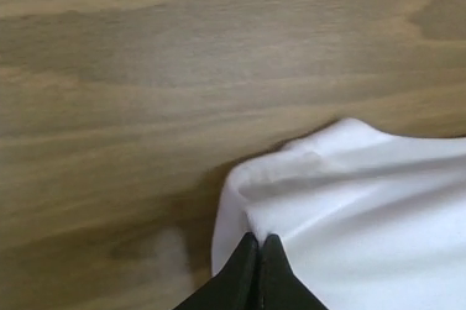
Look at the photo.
pixel of the puckered white cloth: [464, 227]
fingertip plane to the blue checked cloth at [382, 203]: not visible
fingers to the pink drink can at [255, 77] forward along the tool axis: not in view
